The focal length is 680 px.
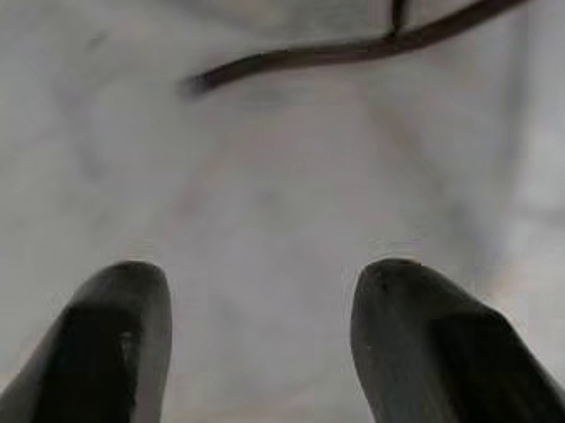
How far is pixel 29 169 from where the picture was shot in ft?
2.472

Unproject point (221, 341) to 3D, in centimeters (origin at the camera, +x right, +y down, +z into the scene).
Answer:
(-6.4, 13.6, 69.5)

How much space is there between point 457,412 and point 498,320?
0.013 meters

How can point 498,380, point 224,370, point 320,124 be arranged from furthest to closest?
point 320,124 → point 224,370 → point 498,380

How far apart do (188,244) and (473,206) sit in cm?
33.3

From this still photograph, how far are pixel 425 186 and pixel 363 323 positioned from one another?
2.383 ft

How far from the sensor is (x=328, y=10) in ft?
2.807

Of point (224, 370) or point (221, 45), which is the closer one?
point (224, 370)

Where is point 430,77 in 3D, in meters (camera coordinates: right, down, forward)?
(0.178, -0.162, 0.850)

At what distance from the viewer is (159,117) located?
78.7 centimetres

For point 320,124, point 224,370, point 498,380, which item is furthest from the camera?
point 320,124

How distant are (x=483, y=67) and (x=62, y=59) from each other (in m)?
0.511

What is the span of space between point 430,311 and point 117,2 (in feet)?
2.668

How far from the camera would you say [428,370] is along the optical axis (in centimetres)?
7.2

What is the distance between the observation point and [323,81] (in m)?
0.829

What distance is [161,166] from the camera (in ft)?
2.531

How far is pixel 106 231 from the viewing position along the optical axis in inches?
29.10

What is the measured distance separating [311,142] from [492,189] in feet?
0.711

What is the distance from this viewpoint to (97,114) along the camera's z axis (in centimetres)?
77.8

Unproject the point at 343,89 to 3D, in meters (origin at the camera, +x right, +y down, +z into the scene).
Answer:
(0.072, -0.146, 0.830)

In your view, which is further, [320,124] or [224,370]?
[320,124]

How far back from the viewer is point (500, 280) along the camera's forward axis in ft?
2.552
